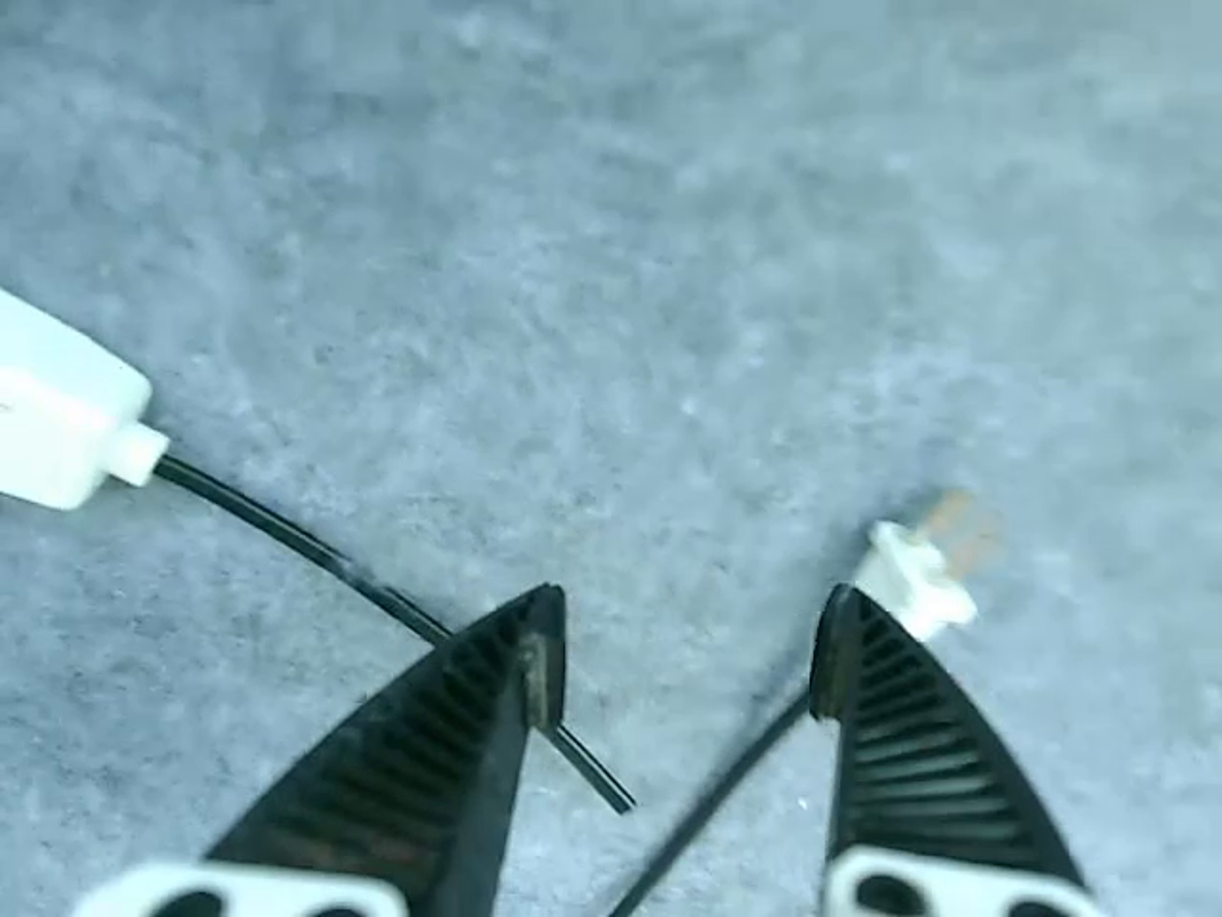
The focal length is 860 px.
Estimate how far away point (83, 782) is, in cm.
22.3
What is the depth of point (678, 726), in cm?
20.6
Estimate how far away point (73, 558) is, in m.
0.187
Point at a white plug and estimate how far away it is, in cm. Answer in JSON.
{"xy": [73, 402], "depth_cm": 15.1}
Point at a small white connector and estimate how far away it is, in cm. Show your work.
Position in the image: (905, 572)
Endpoints: (912, 530), (951, 623)
Size in pixels = √((951 − 912)² + (623 − 530)²) = 101 px
Physical size ≈ 2.0 cm
Distance = focal length × physical size ÷ size in pixels = 860 × 2.0 ÷ 101 = 17.0 cm
